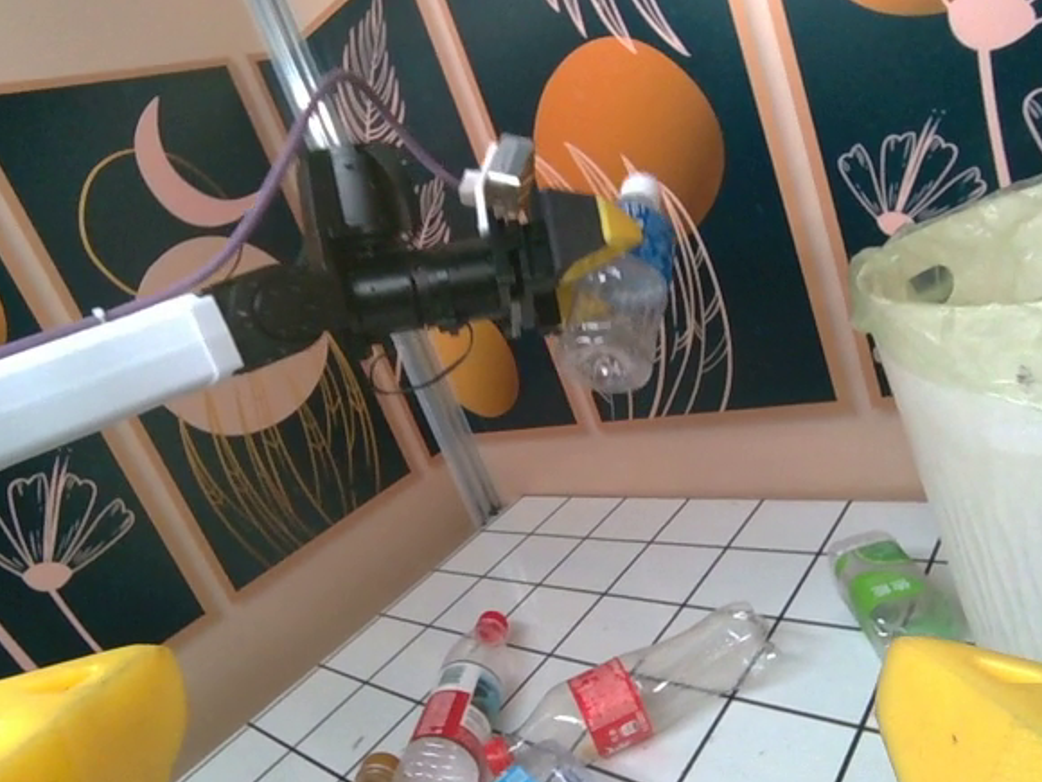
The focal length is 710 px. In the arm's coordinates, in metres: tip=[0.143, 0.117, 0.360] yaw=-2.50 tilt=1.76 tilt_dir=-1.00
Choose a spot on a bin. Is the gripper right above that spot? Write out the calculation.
Bin: at (999, 446)
Where the gripper would land: below the picture
Gap right in the picture ≈ 0.199 m
Gap up in the picture ≈ 0.241 m
Picture right, in the arm's axes = (cos(yaw), sin(yaw)) = (cos(-2.50), sin(-2.50)) = (-0.801, -0.598)
Picture up, in the arm's axes = (-sin(yaw), cos(yaw)) = (0.598, -0.801)
Move = gap right * picture right + gap up * picture up = 0.199 * (-0.801, -0.598) + 0.241 * (0.598, -0.801) = (-0.015, -0.312) m
Goal = tip + move = (0.143, 0.117) + (-0.015, -0.312) = (0.128, -0.195) m
Distance to move = sqrt((-0.015)^2 + (-0.312)^2) = 0.312 m
Lined up (within 0.02 m)? 0.312 >= 0.02, so no
